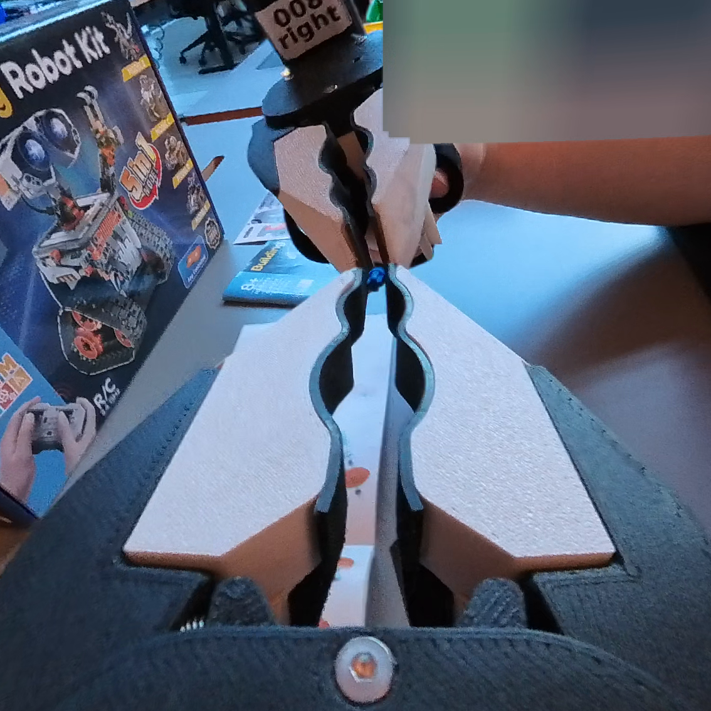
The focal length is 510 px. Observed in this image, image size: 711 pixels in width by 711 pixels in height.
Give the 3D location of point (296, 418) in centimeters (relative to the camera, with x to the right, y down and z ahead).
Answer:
(-1.0, 1.0, 8.6)

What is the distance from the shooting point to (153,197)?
0.411 metres

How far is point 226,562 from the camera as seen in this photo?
67mm

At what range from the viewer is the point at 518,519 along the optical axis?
0.069 m

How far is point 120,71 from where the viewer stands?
0.373 m

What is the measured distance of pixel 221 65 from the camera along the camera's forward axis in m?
4.279

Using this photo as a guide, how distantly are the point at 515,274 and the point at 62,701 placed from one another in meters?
0.391

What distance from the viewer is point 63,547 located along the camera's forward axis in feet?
0.230

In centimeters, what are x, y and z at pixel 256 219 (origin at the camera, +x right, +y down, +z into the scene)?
(-10.6, -15.1, 54.5)

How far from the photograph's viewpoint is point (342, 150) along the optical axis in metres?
0.210

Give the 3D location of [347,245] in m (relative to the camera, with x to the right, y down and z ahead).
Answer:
(-0.002, -0.037, 0.162)

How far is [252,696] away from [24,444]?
1.025 ft

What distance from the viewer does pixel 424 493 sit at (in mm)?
73

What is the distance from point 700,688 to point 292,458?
0.056 m

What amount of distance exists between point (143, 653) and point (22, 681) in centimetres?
1.4

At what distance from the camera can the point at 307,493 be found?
7.4 centimetres
